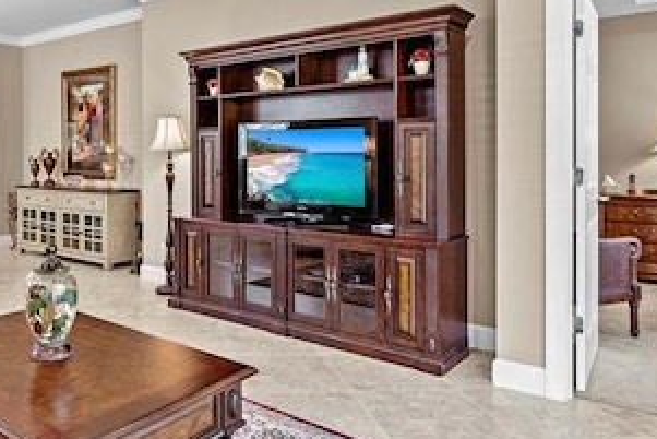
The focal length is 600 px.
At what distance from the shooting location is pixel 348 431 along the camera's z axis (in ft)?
9.47

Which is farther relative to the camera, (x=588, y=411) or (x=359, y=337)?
(x=359, y=337)

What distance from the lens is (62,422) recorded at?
1.63m

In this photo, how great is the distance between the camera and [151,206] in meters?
5.58

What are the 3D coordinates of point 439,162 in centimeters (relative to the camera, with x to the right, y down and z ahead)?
(60, -35, 375)

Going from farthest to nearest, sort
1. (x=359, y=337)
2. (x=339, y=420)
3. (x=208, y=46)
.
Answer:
(x=208, y=46), (x=359, y=337), (x=339, y=420)

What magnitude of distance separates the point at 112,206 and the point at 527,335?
4.07 m

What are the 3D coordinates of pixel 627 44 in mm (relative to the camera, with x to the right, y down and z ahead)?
(2839, -1777, 6693)

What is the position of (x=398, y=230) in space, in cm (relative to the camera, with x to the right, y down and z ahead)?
(38, 5, 389)

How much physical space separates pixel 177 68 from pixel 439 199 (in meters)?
2.76

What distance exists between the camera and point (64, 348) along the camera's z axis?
2123 mm

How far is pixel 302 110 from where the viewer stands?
4544mm

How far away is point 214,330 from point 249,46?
2021 mm

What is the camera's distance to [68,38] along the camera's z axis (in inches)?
261

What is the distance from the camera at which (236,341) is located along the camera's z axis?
4.00 meters

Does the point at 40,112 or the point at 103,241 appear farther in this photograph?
the point at 40,112

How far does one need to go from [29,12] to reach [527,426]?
5779 mm

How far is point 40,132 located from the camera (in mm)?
7127

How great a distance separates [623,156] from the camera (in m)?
6.88

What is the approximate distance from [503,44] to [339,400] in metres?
2.01

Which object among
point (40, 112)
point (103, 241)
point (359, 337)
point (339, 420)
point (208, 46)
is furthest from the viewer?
point (40, 112)

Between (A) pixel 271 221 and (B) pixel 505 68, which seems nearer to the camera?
(B) pixel 505 68

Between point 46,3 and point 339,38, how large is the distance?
11.4 feet
